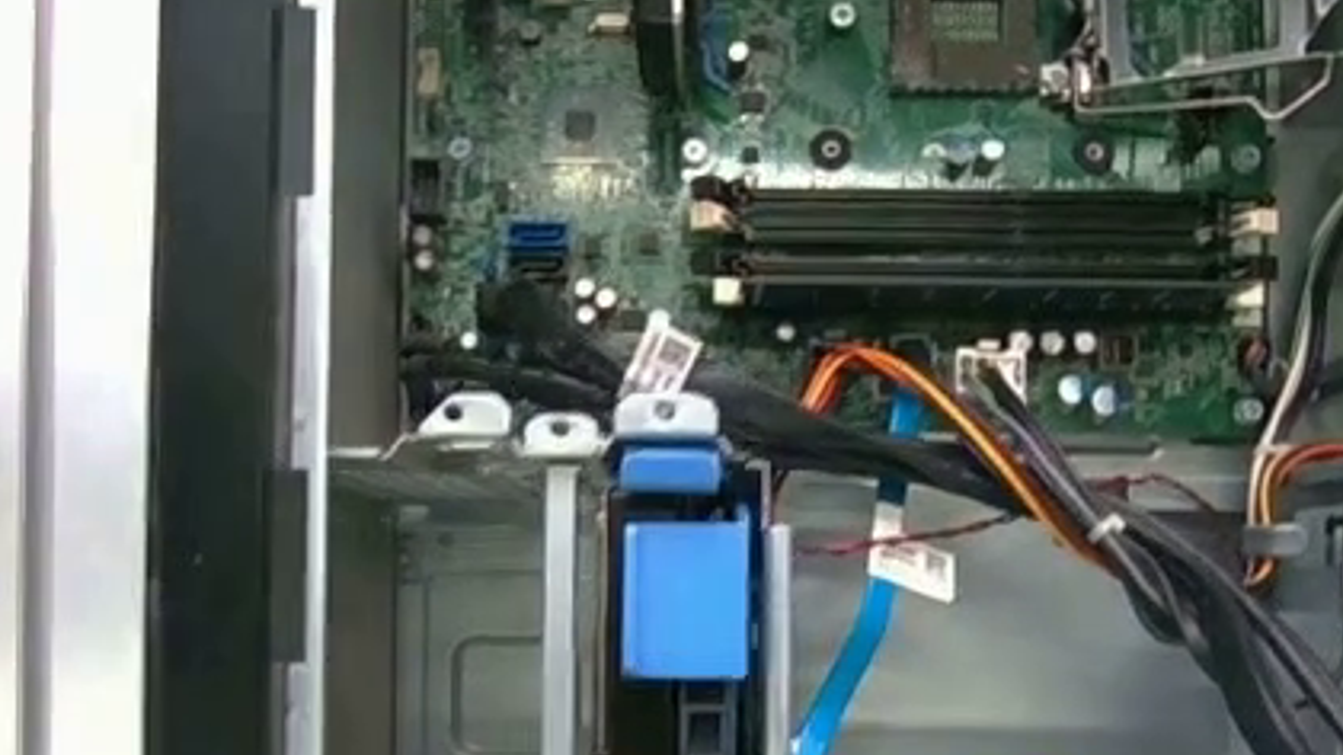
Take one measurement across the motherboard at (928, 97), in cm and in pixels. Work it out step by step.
True span ≈ 23.6 cm
Opposite edges: (414, 97), (1255, 97)
Span in the image = 1255 − 414 = 841 px
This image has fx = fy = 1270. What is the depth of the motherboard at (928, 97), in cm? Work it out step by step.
Depth = focal length × true span ÷ span in the image = 1270 × 23.6 ÷ 841 = 35.6 cm
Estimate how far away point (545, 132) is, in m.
0.359
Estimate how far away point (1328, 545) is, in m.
0.312
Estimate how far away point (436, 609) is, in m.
0.369
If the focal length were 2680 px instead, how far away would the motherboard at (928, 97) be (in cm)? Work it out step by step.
Depth = focal length × true span ÷ span in the image = 2680 × 23.6 ÷ 841 = 75.2 cm
